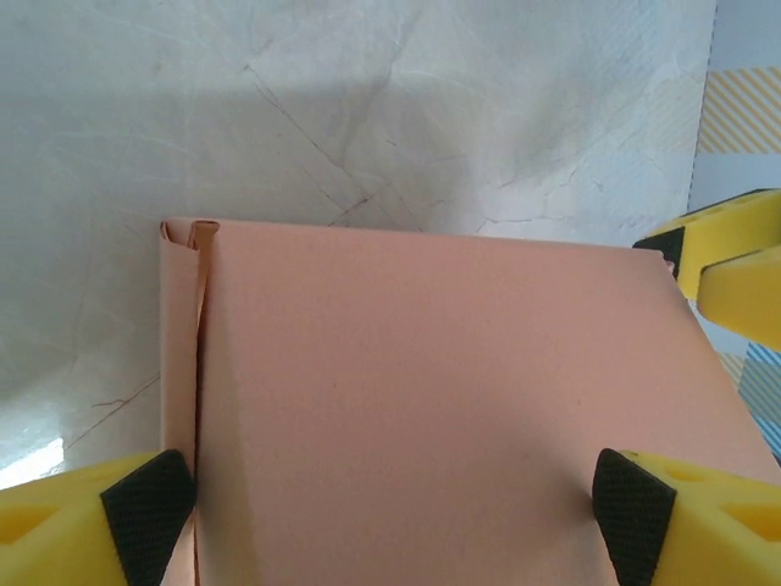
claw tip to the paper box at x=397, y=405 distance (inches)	0.7
